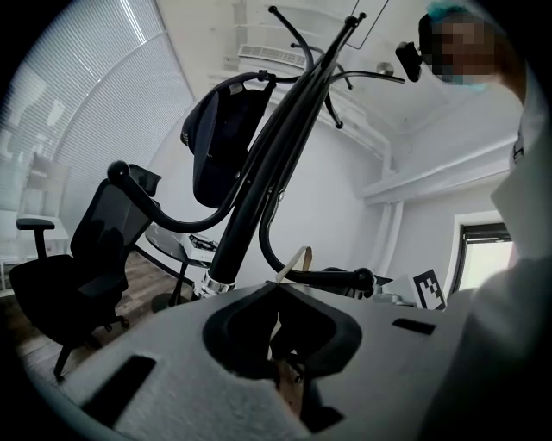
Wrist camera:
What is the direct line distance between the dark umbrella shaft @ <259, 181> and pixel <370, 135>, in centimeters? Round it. 211 cm
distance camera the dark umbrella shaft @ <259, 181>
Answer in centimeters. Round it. 13 cm
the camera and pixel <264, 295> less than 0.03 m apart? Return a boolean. false
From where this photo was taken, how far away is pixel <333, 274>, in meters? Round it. 0.12 m
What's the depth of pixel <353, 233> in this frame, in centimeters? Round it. 163 cm
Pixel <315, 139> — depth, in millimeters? 1720 mm
